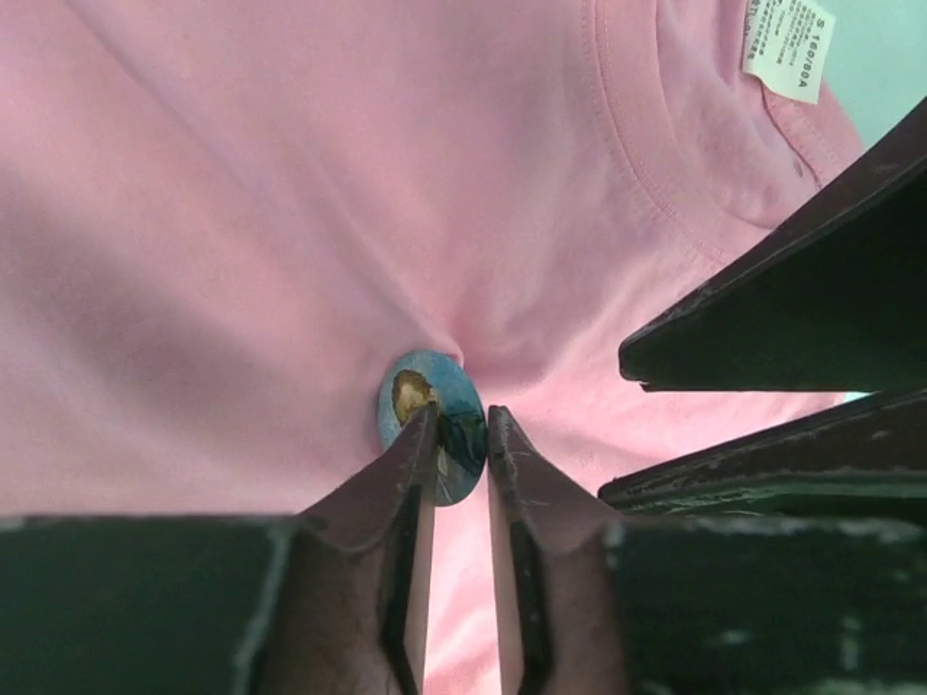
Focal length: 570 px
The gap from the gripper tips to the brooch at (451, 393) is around 0.8 cm.
